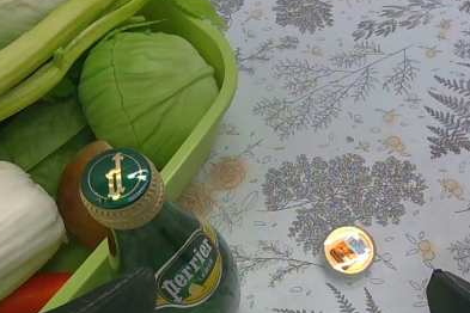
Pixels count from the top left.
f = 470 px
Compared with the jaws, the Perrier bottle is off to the left.
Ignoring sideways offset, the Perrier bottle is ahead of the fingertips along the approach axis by 0.037m.
